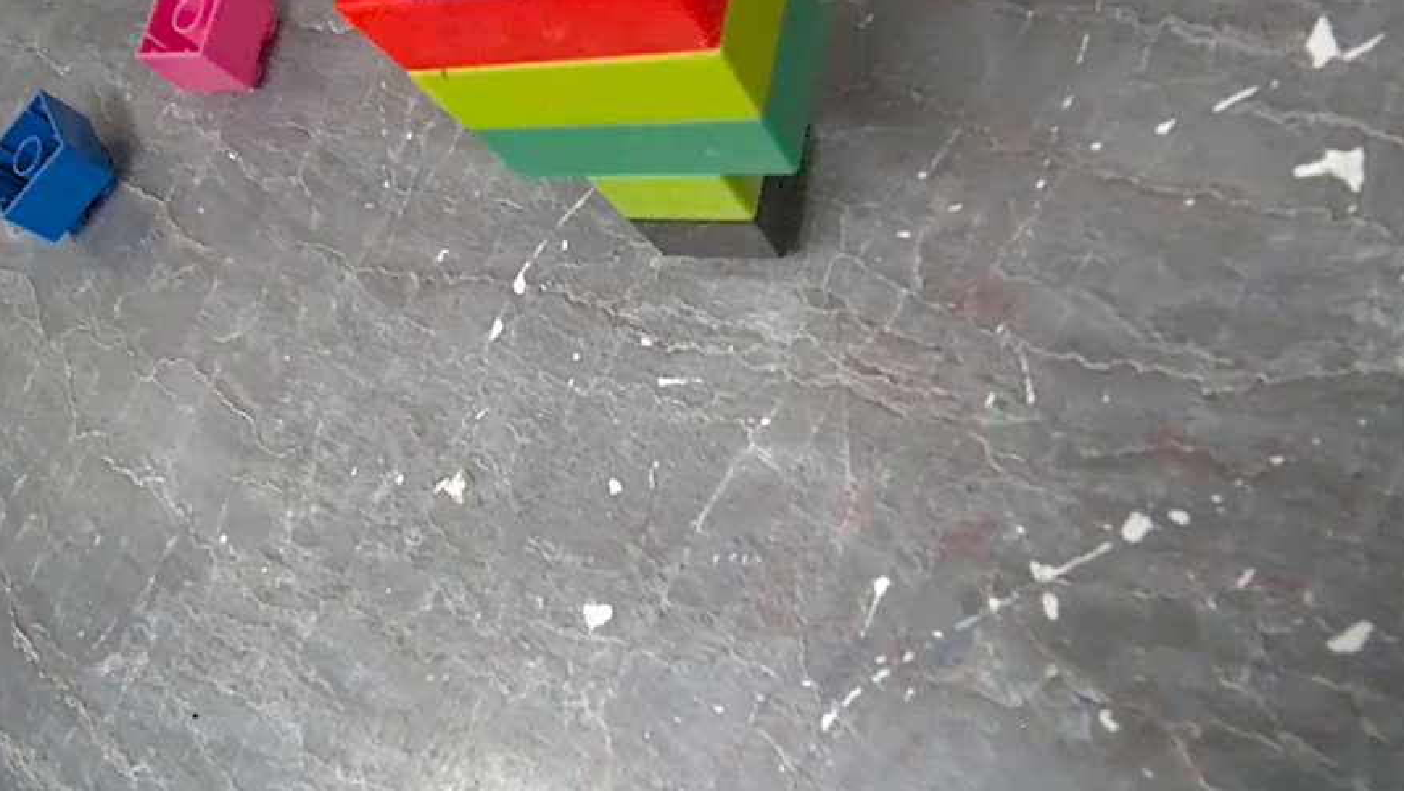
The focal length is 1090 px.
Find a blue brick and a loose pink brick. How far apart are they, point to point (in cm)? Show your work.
Blue brick: at (47, 166), depth ≈ 35.2 cm
Loose pink brick: at (208, 21), depth ≈ 33.8 cm
Gap across the image ≈ 7.0 cm
Depth gap = 35.2 - 33.8 = 1.4 cm
Straight-line distance = sqrt(gap across the image^2 + depth gap^2) = sqrt(7.0^2 + 1.4^2) = 7.1 cm
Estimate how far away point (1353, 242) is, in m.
0.198
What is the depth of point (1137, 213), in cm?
21.6
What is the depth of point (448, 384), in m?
0.283
